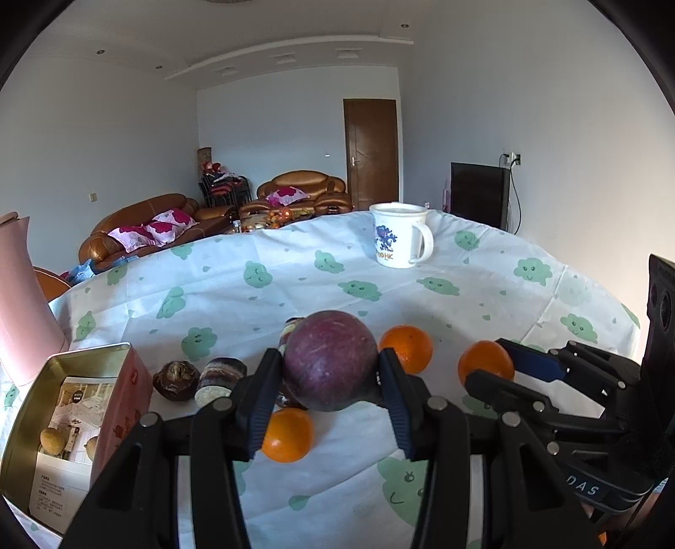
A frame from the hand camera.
Is a rightward sweep from the image centre the one that risks meeting the dark brown wrinkled fruit located at (x=175, y=378)? Answer: no
Which way would a fan aimed from the dark brown wrinkled fruit located at (x=175, y=378) at the round purple fruit located at (x=330, y=360) push the air, right or left as seen by the camera? Answer: right
If a depth cutoff kept only the closer of the round purple fruit located at (x=330, y=360) and the dark brown wrinkled fruit located at (x=175, y=378), would the round purple fruit located at (x=330, y=360) be cut out? Answer: no
